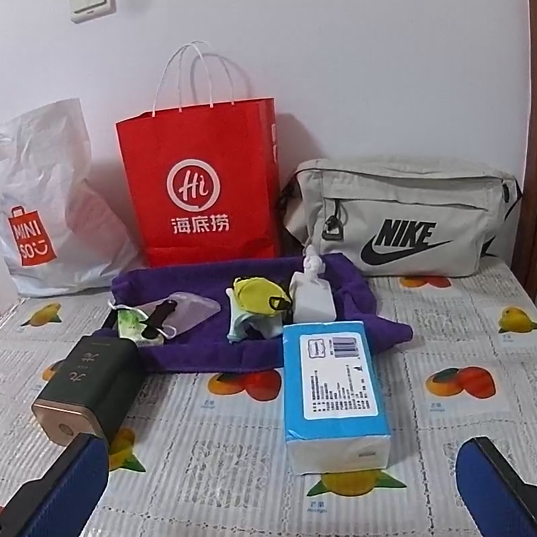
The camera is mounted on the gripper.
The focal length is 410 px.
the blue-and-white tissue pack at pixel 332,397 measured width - 8.8 centimetres
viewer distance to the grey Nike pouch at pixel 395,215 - 59.1 centimetres
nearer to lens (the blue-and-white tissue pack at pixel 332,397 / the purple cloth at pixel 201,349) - The blue-and-white tissue pack
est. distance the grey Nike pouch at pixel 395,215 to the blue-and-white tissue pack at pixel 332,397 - 34.5 centimetres
